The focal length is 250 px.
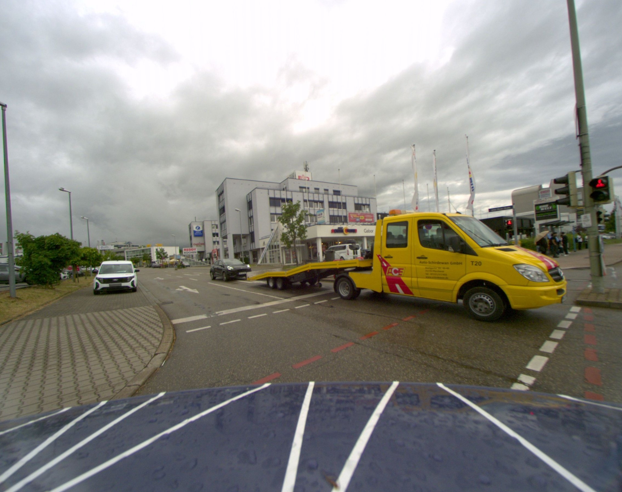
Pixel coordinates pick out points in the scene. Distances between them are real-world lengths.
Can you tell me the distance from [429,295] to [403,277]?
0.69 metres

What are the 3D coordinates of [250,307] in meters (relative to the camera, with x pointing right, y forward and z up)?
(-1.98, 8.08, -2.01)

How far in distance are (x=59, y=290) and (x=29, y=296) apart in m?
5.02

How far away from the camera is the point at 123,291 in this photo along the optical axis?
12.8 meters

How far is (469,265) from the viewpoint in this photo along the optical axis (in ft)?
15.6

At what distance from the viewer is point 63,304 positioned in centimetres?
1060

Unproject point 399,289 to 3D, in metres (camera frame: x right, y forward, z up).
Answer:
(2.16, 5.95, -1.05)

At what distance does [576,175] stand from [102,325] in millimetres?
12363

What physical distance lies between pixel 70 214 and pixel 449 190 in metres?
56.1

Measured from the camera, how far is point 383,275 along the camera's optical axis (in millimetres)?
6332

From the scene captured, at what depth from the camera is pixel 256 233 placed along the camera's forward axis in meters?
46.8

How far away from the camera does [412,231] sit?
24.8 ft

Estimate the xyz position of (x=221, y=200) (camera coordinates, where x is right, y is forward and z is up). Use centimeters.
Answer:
(-1880, 5340, 958)

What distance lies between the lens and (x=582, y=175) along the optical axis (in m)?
5.98

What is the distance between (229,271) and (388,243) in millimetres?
12428

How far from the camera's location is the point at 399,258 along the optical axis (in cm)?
598

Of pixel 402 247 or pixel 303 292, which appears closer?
pixel 402 247

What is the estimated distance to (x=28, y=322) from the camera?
7.13m

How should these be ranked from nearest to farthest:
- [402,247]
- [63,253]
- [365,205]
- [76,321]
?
[402,247]
[76,321]
[63,253]
[365,205]

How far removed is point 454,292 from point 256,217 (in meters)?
44.0

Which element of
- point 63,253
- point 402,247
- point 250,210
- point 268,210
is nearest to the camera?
point 402,247

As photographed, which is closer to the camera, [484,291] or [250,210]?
[484,291]

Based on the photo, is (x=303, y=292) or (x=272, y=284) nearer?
(x=303, y=292)
